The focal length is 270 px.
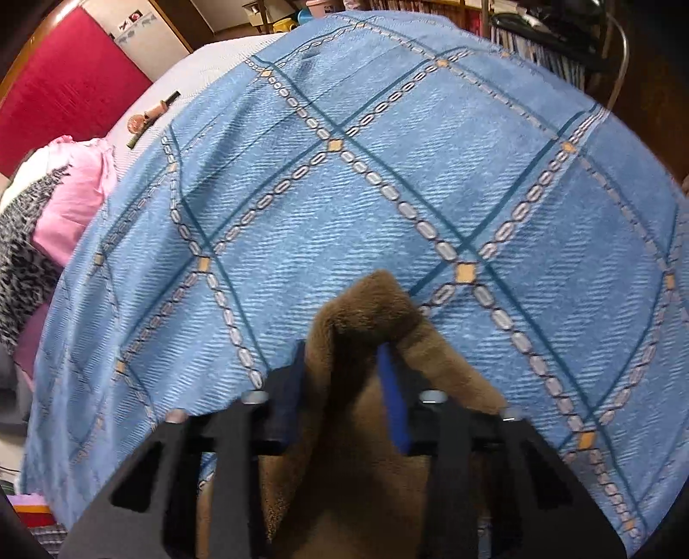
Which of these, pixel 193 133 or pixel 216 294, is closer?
pixel 216 294

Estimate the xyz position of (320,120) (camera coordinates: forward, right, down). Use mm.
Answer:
(169, -16, -119)

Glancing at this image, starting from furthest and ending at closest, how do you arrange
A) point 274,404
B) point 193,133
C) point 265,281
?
point 193,133 > point 265,281 > point 274,404

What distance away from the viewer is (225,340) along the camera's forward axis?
150 millimetres

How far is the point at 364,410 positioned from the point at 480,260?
0.304 feet

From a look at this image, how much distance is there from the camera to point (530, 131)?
124 mm

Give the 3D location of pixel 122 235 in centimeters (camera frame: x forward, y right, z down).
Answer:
(19.4, -21.8, -4.6)

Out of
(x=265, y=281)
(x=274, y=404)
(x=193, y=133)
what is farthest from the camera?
(x=193, y=133)

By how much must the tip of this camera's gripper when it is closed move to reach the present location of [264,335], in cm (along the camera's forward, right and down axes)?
(1.4, -4.5, -0.6)

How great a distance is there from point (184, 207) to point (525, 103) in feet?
0.91

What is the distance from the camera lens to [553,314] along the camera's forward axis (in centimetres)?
10.1

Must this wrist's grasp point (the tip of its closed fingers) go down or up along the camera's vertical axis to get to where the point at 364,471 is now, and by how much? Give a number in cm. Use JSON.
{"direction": "down", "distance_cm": 5.6}

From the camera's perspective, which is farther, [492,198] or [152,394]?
[152,394]

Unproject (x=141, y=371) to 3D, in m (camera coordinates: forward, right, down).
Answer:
(0.161, -0.163, 0.073)

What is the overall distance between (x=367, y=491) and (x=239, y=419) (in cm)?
8.4

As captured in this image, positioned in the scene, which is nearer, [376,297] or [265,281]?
[376,297]

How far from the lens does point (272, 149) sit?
17.1cm

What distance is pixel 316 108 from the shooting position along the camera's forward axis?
0.562 ft

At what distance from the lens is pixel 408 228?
13.5 centimetres

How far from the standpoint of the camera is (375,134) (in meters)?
0.16

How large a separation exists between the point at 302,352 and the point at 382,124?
5.95 inches

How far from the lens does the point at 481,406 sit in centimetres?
9.8

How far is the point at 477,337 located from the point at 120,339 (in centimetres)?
26.9

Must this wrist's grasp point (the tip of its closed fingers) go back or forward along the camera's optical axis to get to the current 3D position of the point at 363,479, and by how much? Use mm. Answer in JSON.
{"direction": "back", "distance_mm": 26}

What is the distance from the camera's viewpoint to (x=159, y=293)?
6.64 inches

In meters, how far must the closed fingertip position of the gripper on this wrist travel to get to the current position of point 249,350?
0.06

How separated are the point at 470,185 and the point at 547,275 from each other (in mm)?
65
